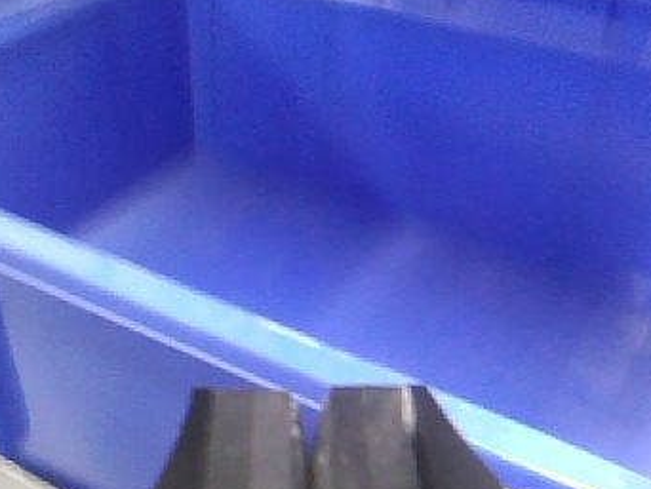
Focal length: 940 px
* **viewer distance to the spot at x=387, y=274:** 24.7 inches.
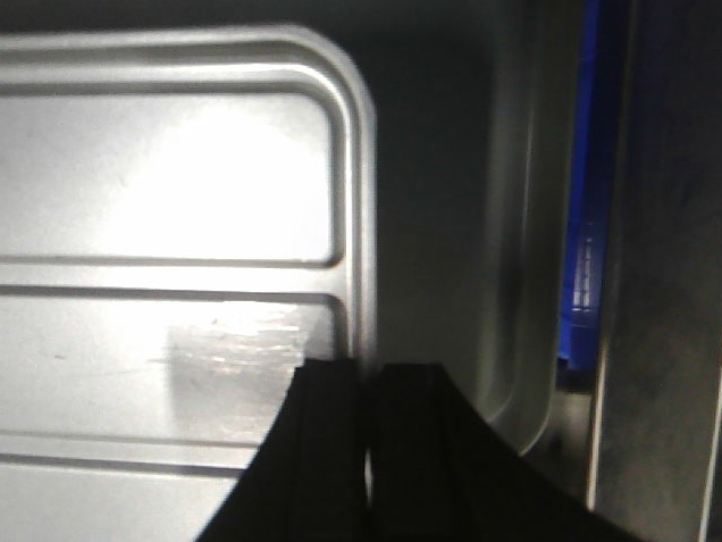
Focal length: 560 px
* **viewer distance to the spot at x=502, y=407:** 8.9 inches.
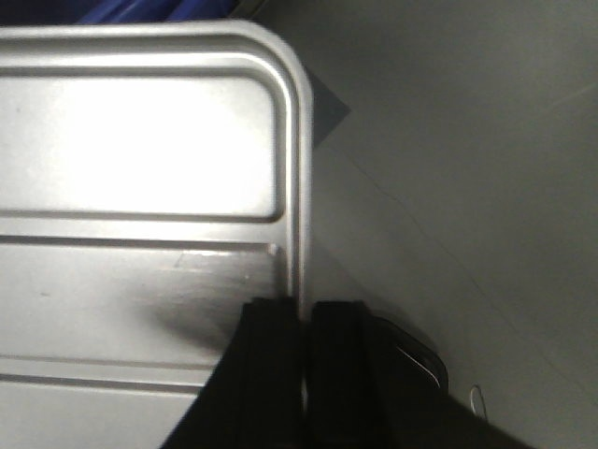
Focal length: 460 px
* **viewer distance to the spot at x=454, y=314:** 38.7 inches.
